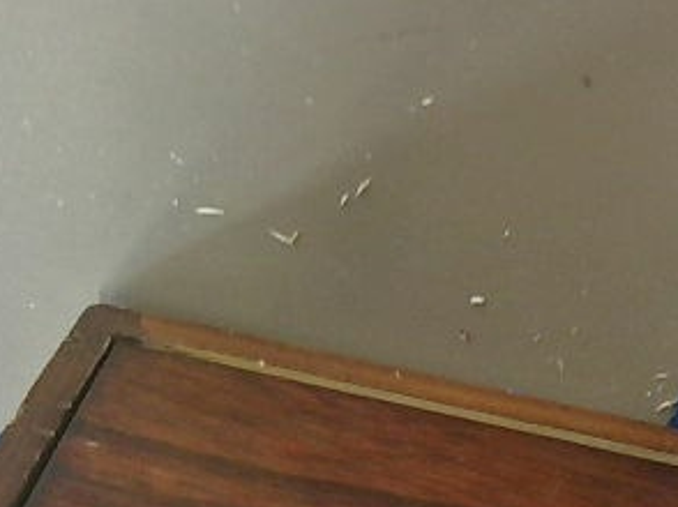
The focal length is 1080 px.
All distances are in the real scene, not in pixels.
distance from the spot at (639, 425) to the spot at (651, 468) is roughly 1.7 cm
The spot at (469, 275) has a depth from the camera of 30.3 cm.
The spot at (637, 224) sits 28.4 cm from the camera.
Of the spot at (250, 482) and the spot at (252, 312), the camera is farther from the spot at (252, 312).
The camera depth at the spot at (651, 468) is 30.4 cm.
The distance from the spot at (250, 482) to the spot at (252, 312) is 6.1 cm.
